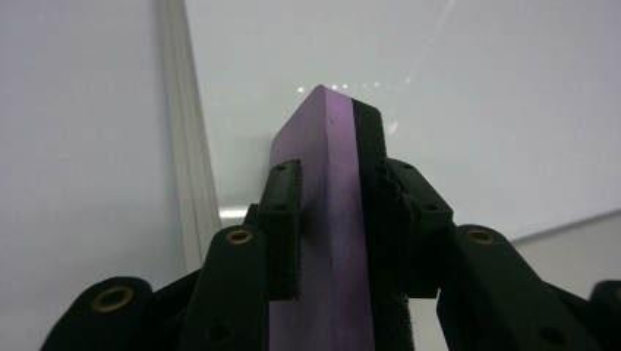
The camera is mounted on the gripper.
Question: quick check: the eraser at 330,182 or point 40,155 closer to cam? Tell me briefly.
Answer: The eraser at 330,182 is in front.

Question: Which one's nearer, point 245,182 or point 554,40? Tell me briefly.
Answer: Point 245,182 is closest.

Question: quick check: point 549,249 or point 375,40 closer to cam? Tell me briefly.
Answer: Going with point 549,249.

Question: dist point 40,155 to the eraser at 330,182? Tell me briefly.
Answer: approx 15.4 centimetres

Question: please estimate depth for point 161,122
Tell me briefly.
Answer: Estimated at 17.6 centimetres.

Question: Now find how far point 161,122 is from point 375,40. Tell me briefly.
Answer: I'd say 15.8 centimetres.

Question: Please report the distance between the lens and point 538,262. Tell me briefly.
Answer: Close to 16.4 centimetres.

